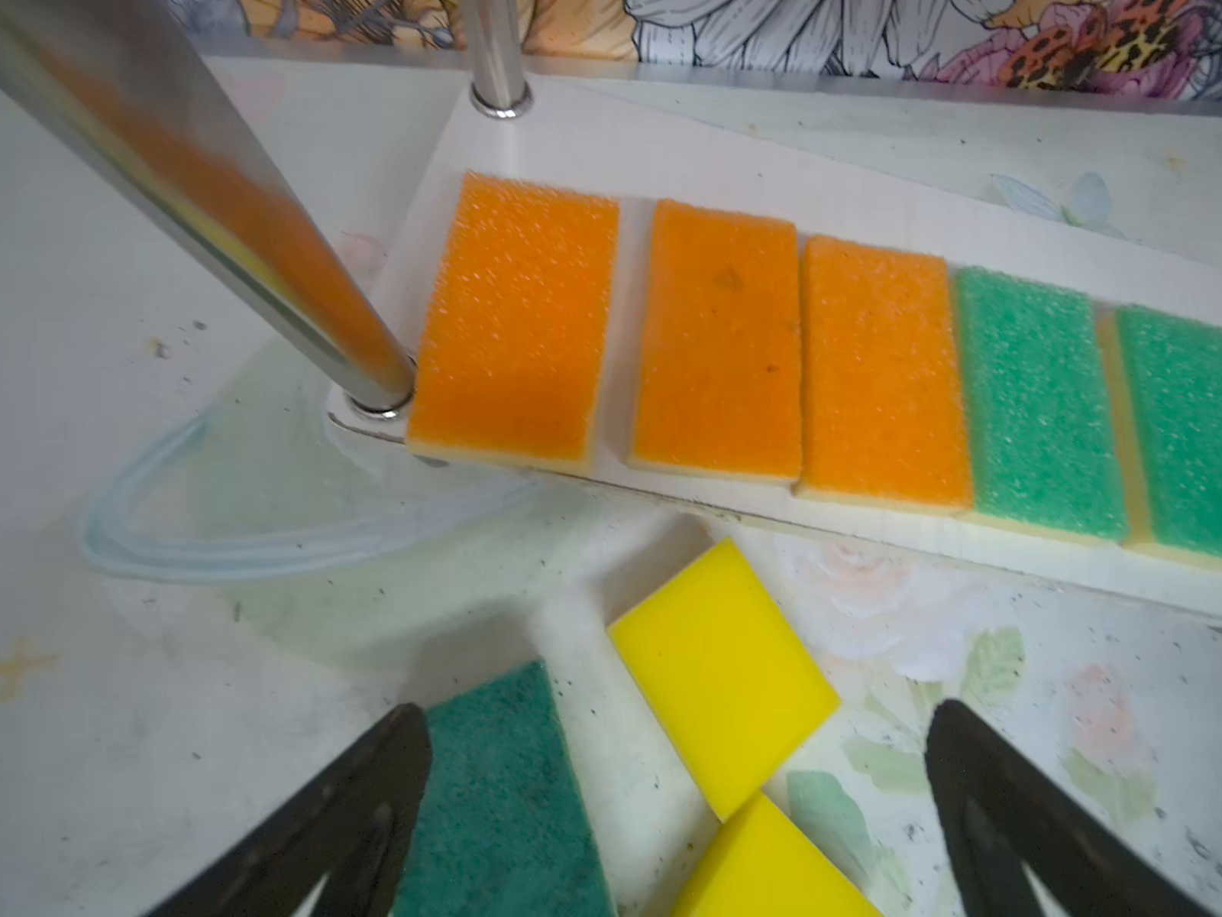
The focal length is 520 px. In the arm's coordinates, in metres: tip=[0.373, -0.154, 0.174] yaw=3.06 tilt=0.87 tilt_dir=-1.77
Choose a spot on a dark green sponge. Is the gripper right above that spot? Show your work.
Dark green sponge: at (503, 851)
Spot straight below the gripper: (626, 697)
Gap right in the image ≈ -0.044 m
Gap up in the image ≈ -0.045 m
Image right, in the arm's axes = (cos(yaw), sin(yaw)) = (cos(3.06), sin(3.06)) = (-0.997, 0.082)
Image up, in the arm's axes = (-sin(yaw), cos(yaw)) = (-0.082, -0.997)
Move = gap right * image right + gap up * image up = -0.044 * (-0.997, 0.082) + (-0.045) * (-0.082, -0.997) = (0.048, 0.041) m
New position = tip + move = (0.373, -0.154) + (0.048, 0.041) = (0.421, -0.113) m
Length of the move = sqrt(0.048^2 + 0.041^2) = 0.063 m
Lined up (within 0.02 m)? 0.063 >= 0.02, so no
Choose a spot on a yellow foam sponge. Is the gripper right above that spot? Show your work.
Yellow foam sponge: at (737, 692)
Spot straight below the gripper: (626, 697)
Gap right in the image ≈ 0.047 m
Gap up in the image ≈ 0.003 m
Image right, in the arm's axes = (cos(yaw), sin(yaw)) = (cos(3.06), sin(3.06)) = (-0.997, 0.082)
Image up, in the arm's axes = (-sin(yaw), cos(yaw)) = (-0.082, -0.997)
Move = gap right * image right + gap up * image up = 0.047 * (-0.997, 0.082) + 0.003 * (-0.082, -0.997) = (-0.047, 0.001) m
New position = tip + move = (0.373, -0.154) + (-0.047, 0.001) = (0.326, -0.153) m
Length of the move = sqrt((-0.047)^2 + 0.001^2) = 0.047 m
Lined up (within 0.02 m)? 0.047 >= 0.02, so no
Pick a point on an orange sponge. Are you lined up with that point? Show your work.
Orange sponge: at (518, 303)
Spot straight below the gripper: (626, 697)
Gap right in the image ≈ -0.052 m
Gap up in the image ≈ 0.138 m
Image right, in the arm's axes = (cos(yaw), sin(yaw)) = (cos(3.06), sin(3.06)) = (-0.997, 0.082)
Image up, in the arm's axes = (-sin(yaw), cos(yaw)) = (-0.082, -0.997)
Move = gap right * image right + gap up * image up = -0.052 * (-0.997, 0.082) + 0.138 * (-0.082, -0.997) = (0.041, -0.142) m
New position = tip + move = (0.373, -0.154) + (0.041, -0.142) = (0.414, -0.296) m
Length of the move = sqrt(0.041^2 + (-0.142)^2) = 0.148 m
Lined up (within 0.02 m)? 0.148 >= 0.02, so no
